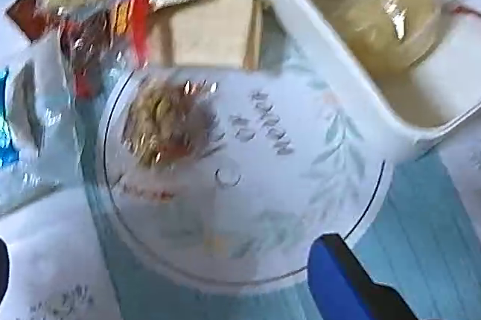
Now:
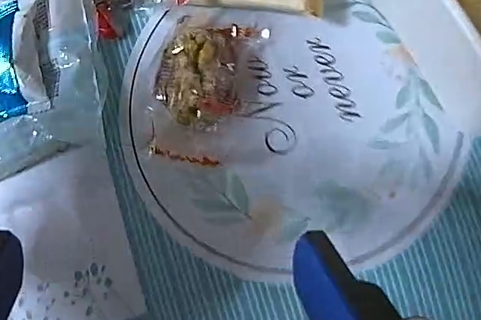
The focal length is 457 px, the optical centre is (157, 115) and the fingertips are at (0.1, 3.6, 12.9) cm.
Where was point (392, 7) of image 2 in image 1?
[317, 60]
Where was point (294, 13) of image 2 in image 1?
[236, 70]
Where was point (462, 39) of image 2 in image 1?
[363, 90]
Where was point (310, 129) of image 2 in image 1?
[252, 165]
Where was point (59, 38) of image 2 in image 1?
[44, 98]
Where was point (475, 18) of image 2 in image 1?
[378, 67]
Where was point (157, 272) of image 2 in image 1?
[131, 289]
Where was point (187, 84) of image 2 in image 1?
[147, 133]
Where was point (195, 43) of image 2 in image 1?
[154, 100]
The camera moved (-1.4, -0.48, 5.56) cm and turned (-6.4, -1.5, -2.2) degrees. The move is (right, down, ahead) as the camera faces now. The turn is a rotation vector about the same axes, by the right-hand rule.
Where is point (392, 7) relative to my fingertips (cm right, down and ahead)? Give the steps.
Match in image 1: (317, 60)
Lens distortion: too large to triangulate
Depth ~ 21.6 cm
Right of the camera ~ 12.6 cm
Down from the camera ~ -5.8 cm
From the fingertips = (right, down, depth) - fingertips = (12.6, -5.8, 21.6) - (0.1, 3.6, 12.9) = (12.5, -9.4, 8.7) cm
Between the fingers? no
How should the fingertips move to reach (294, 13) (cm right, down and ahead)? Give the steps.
Match in image 1: (236, 70)
Lens distortion: too large to triangulate
Depth ~ 24.6 cm
Right of the camera ~ 7.8 cm
Down from the camera ~ -5.8 cm
From the fingertips = (right, down, depth) - fingertips = (7.8, -5.8, 24.6) - (0.1, 3.6, 12.9) = (7.7, -9.4, 11.7) cm
Between the fingers? no
